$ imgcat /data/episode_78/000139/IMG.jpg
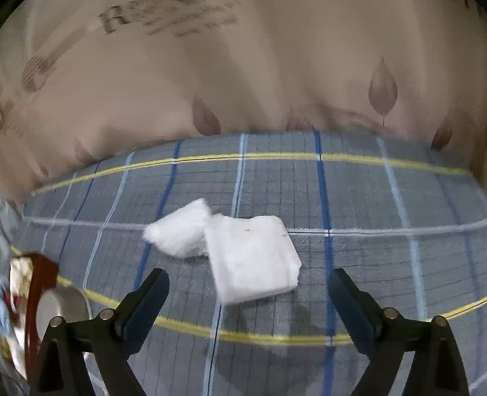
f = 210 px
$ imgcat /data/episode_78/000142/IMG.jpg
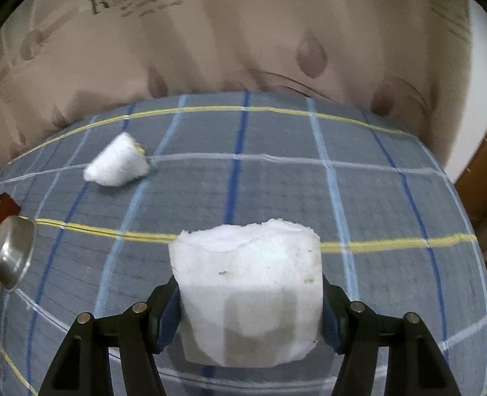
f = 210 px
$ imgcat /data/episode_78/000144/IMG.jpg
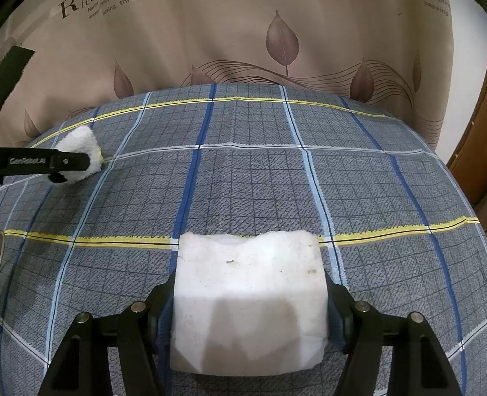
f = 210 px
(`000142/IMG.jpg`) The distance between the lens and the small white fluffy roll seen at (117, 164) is 192 millimeters.
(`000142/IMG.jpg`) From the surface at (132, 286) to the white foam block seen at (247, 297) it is 109 millimeters.
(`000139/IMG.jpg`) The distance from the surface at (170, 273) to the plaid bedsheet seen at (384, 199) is 258 millimeters.
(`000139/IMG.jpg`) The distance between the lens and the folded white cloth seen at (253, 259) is 143 millimeters.
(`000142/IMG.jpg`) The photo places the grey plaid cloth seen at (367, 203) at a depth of 176 millimeters.
